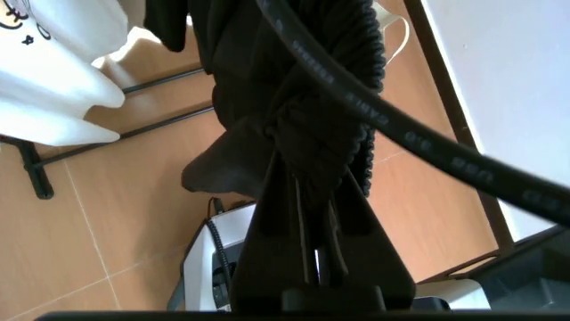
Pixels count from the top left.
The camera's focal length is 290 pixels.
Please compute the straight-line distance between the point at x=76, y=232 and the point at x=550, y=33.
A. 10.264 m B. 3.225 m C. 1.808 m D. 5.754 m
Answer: C
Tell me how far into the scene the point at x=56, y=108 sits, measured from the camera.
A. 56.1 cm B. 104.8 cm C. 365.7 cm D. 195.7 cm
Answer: A
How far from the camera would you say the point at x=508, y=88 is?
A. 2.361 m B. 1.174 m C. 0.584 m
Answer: B
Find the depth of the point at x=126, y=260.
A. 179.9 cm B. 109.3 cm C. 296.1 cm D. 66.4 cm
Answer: B
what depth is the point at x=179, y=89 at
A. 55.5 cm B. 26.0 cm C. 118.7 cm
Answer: C
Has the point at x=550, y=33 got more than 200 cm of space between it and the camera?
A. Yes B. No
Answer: B
